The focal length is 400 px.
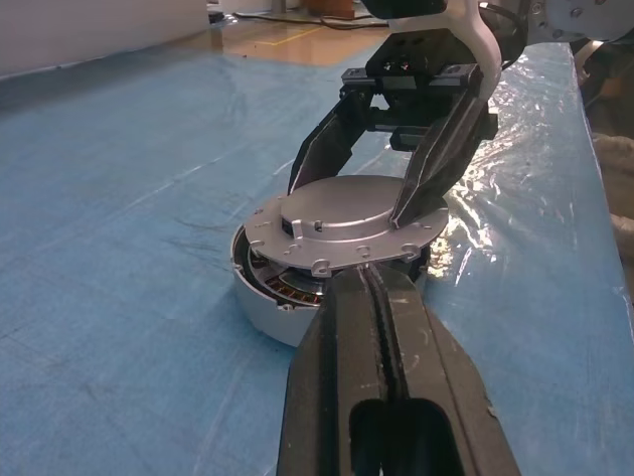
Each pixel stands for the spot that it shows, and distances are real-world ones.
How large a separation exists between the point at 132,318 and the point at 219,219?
3.52 inches

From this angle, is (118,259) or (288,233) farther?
(118,259)

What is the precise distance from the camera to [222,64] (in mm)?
623

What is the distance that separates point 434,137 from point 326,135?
0.058 m

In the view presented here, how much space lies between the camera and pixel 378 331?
0.234ft

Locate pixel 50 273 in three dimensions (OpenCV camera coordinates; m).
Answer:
(-0.146, 0.019, 0.214)

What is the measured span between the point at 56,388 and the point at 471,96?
0.215 meters

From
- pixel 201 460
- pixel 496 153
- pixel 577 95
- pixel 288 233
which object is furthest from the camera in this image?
pixel 577 95

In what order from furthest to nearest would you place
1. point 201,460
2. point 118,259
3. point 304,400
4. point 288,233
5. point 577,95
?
point 577,95 > point 118,259 > point 288,233 > point 201,460 > point 304,400

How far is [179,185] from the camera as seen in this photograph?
0.295 metres

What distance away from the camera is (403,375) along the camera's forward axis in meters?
0.062

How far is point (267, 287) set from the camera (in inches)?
6.31

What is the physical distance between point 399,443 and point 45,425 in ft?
0.473

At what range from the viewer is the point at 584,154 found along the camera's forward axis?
1.157 feet

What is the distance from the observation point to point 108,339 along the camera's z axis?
0.578 ft

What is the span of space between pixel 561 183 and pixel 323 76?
0.358 meters

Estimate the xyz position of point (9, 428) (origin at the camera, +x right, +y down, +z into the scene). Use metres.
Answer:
(-0.112, 0.070, 0.142)

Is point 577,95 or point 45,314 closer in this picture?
point 45,314

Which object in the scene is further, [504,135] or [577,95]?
[577,95]

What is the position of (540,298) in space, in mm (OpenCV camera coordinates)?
(117, 32, 203)

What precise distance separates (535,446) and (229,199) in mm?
221

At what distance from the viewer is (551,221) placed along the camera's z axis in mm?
260

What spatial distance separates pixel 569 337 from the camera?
0.181 metres
